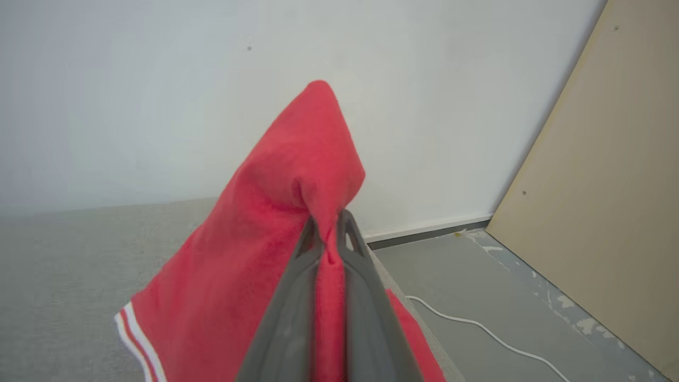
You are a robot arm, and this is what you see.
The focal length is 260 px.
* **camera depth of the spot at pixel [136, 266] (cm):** 26
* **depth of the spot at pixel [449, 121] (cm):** 67
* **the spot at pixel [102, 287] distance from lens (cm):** 23
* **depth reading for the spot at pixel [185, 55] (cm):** 41
